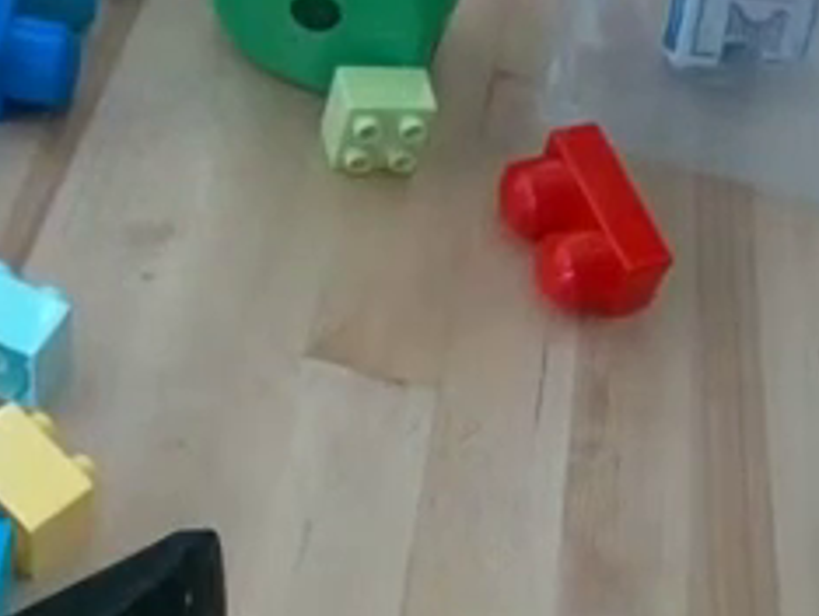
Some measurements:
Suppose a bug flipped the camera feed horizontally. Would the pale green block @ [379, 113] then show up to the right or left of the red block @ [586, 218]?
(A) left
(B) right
(B) right
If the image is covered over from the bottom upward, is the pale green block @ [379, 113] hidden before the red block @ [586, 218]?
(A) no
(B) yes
(A) no
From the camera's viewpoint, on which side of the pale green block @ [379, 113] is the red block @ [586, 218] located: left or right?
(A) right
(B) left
(A) right
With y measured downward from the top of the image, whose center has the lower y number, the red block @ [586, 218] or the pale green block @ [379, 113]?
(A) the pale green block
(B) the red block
(A) the pale green block
